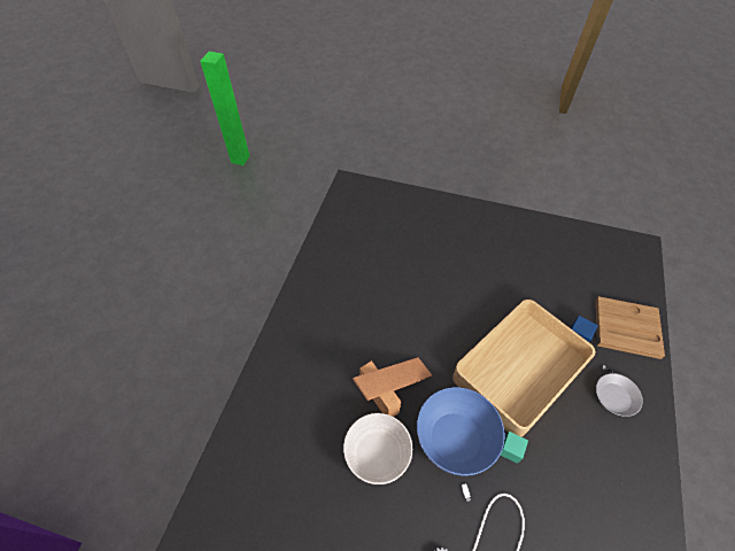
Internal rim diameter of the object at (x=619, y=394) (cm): 9
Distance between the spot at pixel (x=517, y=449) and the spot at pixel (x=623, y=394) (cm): 30
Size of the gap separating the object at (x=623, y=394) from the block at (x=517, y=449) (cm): 20
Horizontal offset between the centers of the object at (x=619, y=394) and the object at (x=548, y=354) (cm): 21
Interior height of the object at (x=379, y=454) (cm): 5
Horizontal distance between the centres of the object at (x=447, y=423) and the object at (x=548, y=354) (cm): 23
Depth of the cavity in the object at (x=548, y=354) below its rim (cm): 5
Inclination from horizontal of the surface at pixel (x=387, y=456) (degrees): 0
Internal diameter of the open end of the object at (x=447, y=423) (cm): 17
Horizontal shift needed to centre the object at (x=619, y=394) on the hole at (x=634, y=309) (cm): 25
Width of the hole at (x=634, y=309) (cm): 3
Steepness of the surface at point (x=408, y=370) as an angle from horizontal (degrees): 33
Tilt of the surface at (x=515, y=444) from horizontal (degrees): 0
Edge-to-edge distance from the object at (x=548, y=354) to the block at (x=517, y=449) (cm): 1
